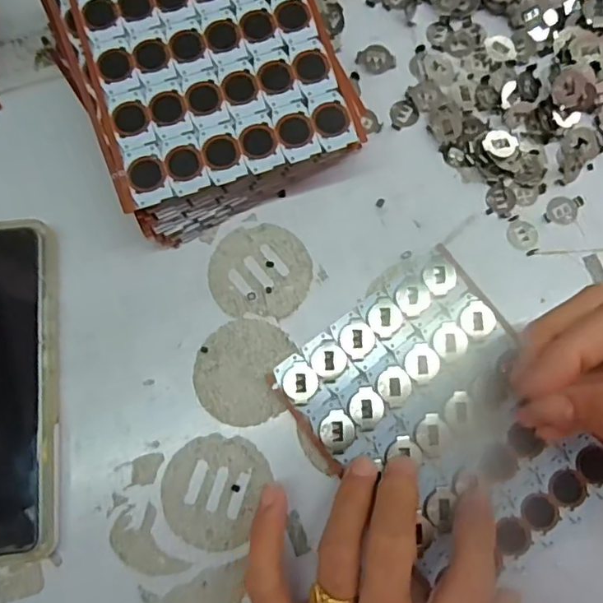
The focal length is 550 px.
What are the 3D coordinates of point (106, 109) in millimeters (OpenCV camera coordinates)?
(-94, -92, 272)

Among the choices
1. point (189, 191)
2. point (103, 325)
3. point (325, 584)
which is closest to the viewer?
point (325, 584)

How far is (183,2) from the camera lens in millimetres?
286

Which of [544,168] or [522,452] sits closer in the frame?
[522,452]

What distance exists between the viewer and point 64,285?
293 mm

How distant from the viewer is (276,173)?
289mm

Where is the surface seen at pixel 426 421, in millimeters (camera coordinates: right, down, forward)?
(62, 60, 272)

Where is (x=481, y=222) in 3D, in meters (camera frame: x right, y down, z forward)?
(0.098, -0.043, 0.300)

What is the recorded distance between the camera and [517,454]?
27.0cm

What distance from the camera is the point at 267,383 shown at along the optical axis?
280 millimetres

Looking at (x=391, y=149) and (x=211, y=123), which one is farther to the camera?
(x=391, y=149)

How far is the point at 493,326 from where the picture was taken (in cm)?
27.9

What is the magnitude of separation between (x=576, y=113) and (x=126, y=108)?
242 millimetres

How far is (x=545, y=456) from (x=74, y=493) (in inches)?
9.17

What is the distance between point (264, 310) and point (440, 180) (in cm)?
12.1

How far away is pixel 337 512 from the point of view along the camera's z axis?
0.241 meters

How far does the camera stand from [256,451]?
0.274 m

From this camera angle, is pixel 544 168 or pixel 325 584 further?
pixel 544 168

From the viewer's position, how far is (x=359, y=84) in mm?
320

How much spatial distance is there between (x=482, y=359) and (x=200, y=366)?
14.4cm

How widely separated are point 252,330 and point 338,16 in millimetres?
193

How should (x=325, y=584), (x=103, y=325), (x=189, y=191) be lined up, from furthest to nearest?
(x=103, y=325) → (x=189, y=191) → (x=325, y=584)

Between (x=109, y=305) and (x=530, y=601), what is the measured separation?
253 millimetres
